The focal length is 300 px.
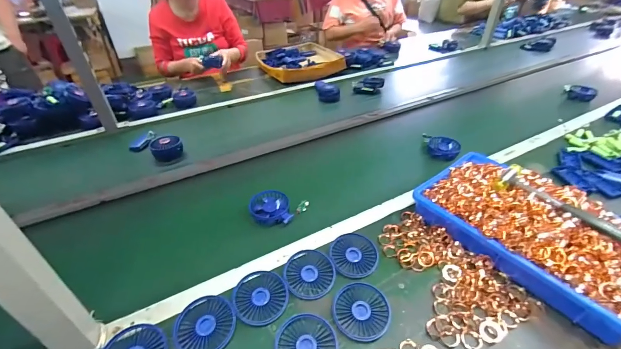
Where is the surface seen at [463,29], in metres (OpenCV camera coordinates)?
(1.055, -1.002, 2.038)

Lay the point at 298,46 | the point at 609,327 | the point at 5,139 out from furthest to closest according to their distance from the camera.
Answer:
the point at 298,46 > the point at 5,139 > the point at 609,327

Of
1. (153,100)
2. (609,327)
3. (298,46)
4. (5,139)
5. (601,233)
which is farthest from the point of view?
(298,46)

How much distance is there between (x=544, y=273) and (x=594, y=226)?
0.12 m

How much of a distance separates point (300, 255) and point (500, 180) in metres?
0.40

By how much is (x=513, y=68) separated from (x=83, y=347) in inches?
84.21

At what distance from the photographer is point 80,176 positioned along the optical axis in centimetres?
100.6

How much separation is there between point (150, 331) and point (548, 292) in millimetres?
609

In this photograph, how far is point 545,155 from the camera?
2.574ft

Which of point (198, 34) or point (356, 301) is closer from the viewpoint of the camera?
point (356, 301)

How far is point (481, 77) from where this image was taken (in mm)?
1819

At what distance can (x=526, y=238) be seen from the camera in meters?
0.48

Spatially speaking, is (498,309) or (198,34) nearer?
(498,309)

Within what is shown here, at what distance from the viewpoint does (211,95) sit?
1185 mm

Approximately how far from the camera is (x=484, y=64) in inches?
69.06

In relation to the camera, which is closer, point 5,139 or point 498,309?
point 498,309

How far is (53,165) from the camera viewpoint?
0.94 meters

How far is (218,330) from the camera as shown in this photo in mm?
442

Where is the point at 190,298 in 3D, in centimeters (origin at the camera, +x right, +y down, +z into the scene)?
(-20.1, 20.8, 49.6)

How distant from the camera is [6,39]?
5.189 ft

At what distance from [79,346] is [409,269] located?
1.702ft

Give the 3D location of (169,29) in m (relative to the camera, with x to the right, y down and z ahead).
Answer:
(-0.650, -0.670, 1.364)

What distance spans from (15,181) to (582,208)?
4.520ft
